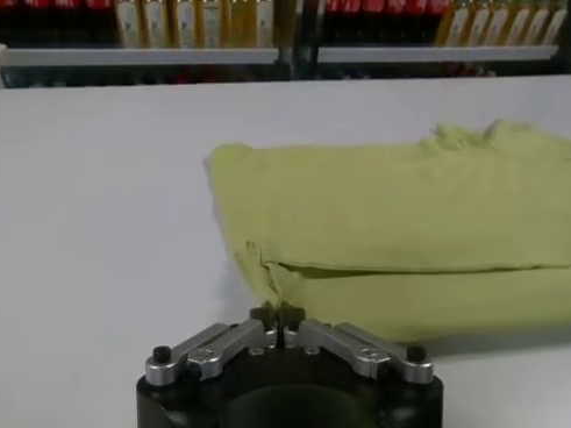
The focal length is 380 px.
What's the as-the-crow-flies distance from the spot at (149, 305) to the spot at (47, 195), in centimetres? Measured in 3D, the distance from the spot at (149, 305) to the spot at (47, 195) is 17.2 centimetres.
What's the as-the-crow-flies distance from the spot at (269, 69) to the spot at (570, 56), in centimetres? Measured in 3D, the distance from the spot at (269, 69) to the spot at (570, 56) is 100.8 centimetres.
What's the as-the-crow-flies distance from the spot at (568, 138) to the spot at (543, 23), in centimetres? Measured in 3D, the distance from the spot at (568, 138) to the spot at (543, 23) is 101.4 centimetres.
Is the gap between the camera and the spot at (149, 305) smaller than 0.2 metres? nope
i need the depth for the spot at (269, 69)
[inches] Seen from the camera, the spot at (269, 69) lies at a depth of 45.9 inches.
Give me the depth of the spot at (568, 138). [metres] The spot at (568, 138) is at a depth of 0.569 metres.
